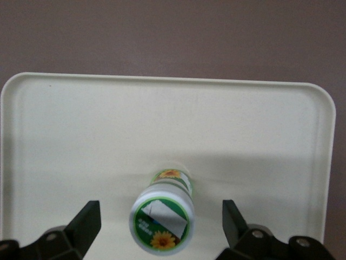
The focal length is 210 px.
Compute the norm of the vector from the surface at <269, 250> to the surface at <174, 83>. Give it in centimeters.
The actual distance between the surface at <269, 250> and the surface at <174, 83> is close to 19.3 cm.
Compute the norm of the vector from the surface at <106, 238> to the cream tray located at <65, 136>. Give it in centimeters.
The actual distance between the surface at <106, 238> and the cream tray located at <65, 136> is close to 13.8 cm.
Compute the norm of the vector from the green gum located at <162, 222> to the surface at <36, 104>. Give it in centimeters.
The actual distance between the green gum located at <162, 222> and the surface at <36, 104> is close to 21.5 cm.
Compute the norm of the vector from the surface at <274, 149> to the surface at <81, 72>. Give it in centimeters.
The actual distance between the surface at <274, 149> and the surface at <81, 72> is close to 24.8 cm.
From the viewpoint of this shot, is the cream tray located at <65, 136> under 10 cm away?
no
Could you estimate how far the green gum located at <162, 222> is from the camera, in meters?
Measured from the camera, the green gum located at <162, 222> is 0.168 m away.
